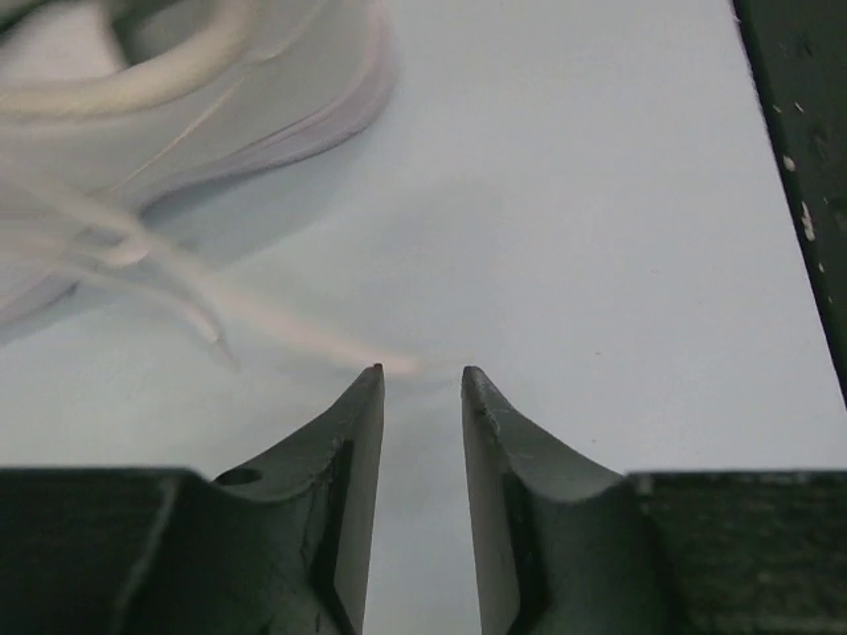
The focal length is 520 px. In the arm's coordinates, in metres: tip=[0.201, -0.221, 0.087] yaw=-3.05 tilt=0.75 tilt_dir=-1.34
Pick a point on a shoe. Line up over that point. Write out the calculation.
Shoe: pixel (201, 89)
Going straight down, the gripper lands at: (448, 334)
Gap right in the picture ~ -0.056 m
Gap up in the picture ~ 0.080 m
Picture right, in the arm's axes = (cos(yaw), sin(yaw)) = (cos(-3.05), sin(-3.05)) = (-0.996, -0.091)
Picture up, in the arm's axes = (-sin(yaw), cos(yaw)) = (0.091, -0.996)
Move = gap right * picture right + gap up * picture up = -0.056 * (-0.996, -0.091) + 0.080 * (0.091, -0.996) = (0.063, -0.075) m
Target = tip + move = (0.201, -0.221) + (0.063, -0.075) = (0.264, -0.296) m
Distance to move = sqrt(0.063**2 + (-0.075)**2) = 0.098 m
Already lined up (within 0.02 m)? 0.098 >= 0.02, so no
